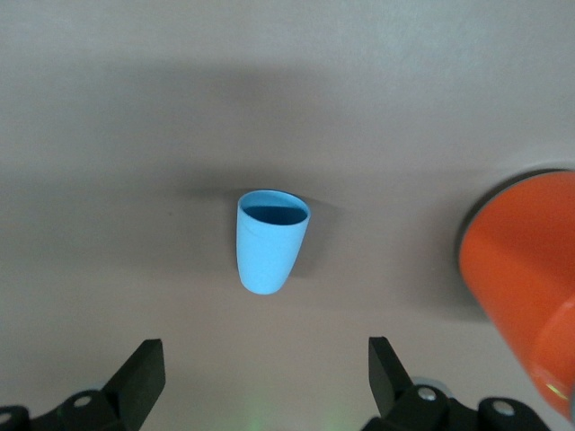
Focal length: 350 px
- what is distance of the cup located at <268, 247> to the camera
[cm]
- 36.1 cm.
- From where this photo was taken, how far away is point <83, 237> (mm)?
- Approximately 452 mm.
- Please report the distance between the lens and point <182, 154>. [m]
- Around 0.389 m.
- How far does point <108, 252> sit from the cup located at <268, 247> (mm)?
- Somewhere around 240 mm.
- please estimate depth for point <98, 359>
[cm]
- It's roughly 55.7 cm from the lens.
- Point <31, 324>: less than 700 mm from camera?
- yes
